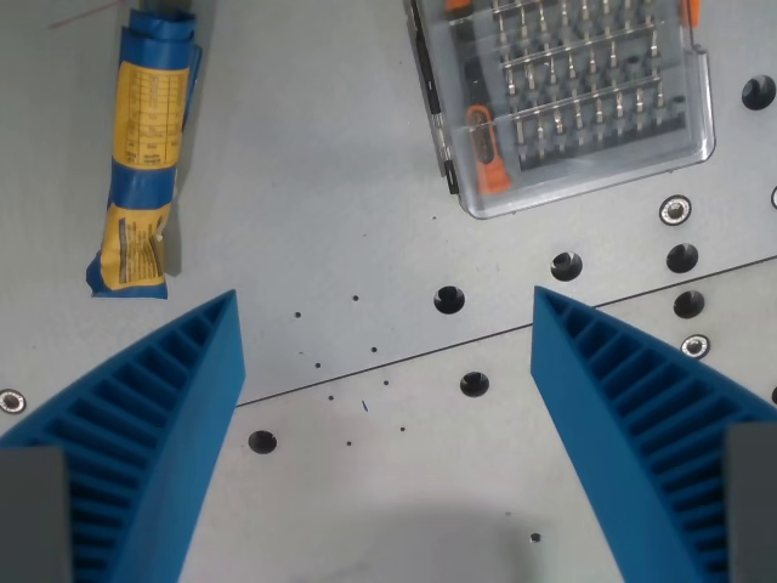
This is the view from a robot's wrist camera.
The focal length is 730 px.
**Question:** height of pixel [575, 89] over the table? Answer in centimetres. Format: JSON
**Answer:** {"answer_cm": 1.7}

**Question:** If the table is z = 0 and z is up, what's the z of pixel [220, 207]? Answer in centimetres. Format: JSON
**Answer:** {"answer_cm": 0.0}

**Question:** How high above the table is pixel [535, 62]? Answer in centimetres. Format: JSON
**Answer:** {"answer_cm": 1.7}

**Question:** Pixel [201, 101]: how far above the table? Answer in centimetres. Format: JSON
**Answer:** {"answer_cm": 0.0}

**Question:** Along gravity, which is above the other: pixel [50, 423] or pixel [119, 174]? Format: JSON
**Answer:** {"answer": "pixel [50, 423]"}

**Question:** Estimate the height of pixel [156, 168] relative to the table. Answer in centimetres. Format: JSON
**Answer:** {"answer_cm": 3.3}

